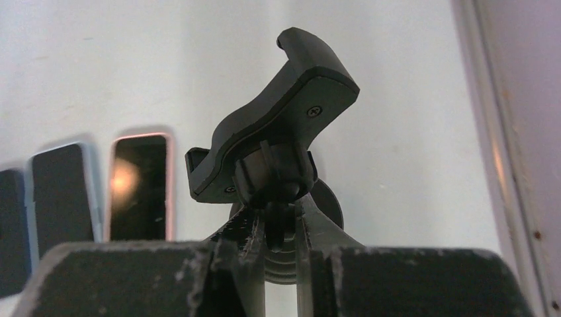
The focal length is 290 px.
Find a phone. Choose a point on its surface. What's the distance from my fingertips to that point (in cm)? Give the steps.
Where the fingertips would meet: pixel (281, 193), depth: about 14.9 cm
Phone: pixel (139, 217), depth: about 32.4 cm
Ahead = object depth - fingertip depth = 32.4 - 14.9 = 17.5 cm
Right of the fingertips: about -16.4 cm
Down from the fingertips: about 4.9 cm
Total distance = sqrt(ahead^2 + right^2 + down^2) = sqrt(17.5^2 + (-16.4)^2 + 4.9^2) = 24.5 cm
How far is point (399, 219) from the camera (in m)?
0.328
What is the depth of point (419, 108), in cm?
36.1
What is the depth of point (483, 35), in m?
0.409
